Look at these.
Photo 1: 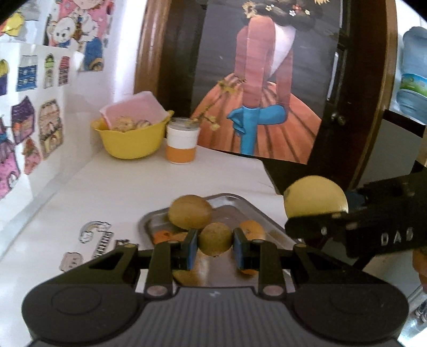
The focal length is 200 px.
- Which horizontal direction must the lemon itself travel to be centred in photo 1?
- Left
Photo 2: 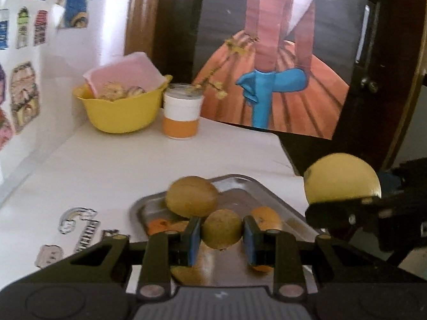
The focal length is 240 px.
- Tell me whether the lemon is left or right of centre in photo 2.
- Right
